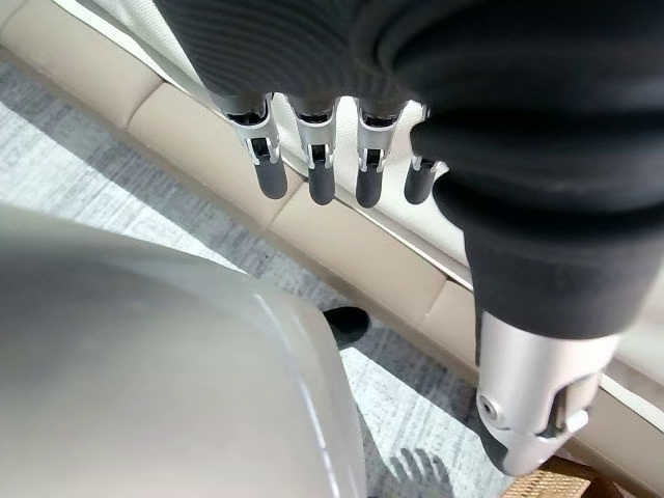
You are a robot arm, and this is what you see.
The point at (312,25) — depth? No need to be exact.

About 6 centimeters.

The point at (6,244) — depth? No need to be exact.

About 9 centimeters.

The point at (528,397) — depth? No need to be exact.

About 7 centimeters.

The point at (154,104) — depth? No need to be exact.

About 42 centimeters.

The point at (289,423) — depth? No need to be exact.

About 10 centimeters.

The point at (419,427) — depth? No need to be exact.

About 57 centimeters.

